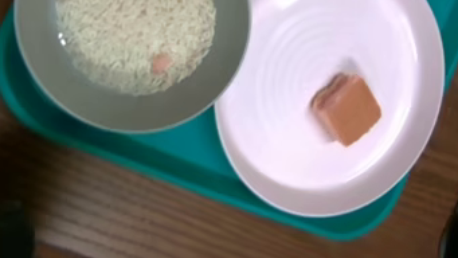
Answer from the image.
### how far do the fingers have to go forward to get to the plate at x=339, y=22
Around 0.230 m to go.

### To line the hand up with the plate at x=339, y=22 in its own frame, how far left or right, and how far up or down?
Go 0.072 m to the right and 0.035 m down.

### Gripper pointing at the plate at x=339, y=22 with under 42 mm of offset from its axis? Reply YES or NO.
NO

